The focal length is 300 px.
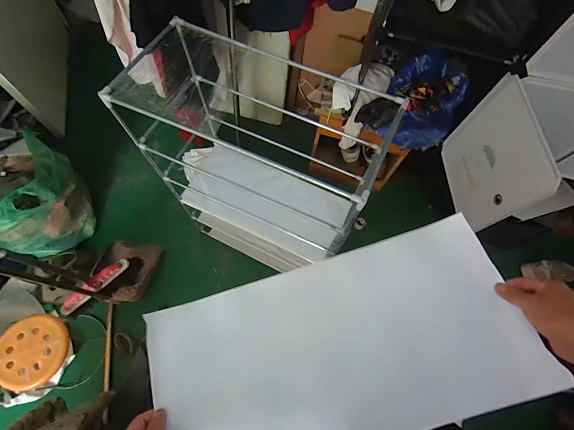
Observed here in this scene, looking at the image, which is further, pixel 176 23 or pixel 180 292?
pixel 180 292

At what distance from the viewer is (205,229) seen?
1.418 meters

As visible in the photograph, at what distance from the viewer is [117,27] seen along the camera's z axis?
1147mm

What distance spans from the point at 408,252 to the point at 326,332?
8.15 inches

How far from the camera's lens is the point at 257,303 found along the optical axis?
1.767 ft

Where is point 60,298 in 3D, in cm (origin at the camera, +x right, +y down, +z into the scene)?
(-98.9, 36.6, 130.3)

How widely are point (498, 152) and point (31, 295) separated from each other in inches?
71.57

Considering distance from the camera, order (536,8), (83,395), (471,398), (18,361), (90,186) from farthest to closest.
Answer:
(90,186), (83,395), (18,361), (536,8), (471,398)

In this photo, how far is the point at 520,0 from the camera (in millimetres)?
708

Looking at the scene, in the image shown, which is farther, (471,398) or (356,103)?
(356,103)

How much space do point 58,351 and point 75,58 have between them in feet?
6.339

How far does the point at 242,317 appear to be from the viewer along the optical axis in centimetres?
52.5

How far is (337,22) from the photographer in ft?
4.323

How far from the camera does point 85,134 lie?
6.326ft

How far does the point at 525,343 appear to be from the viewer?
1.437 feet

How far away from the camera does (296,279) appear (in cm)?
56.5

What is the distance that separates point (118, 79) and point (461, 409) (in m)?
0.879

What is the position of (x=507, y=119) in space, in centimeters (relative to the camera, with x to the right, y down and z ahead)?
(59.0, -25.6, 79.9)

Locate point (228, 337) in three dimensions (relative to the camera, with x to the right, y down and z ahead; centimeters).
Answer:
(-10.0, 21.0, 51.2)

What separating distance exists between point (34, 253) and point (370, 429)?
1.492m

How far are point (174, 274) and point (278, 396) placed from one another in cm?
116.6

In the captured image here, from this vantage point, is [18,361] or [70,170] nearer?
[18,361]

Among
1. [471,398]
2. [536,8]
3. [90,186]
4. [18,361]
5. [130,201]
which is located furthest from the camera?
[90,186]
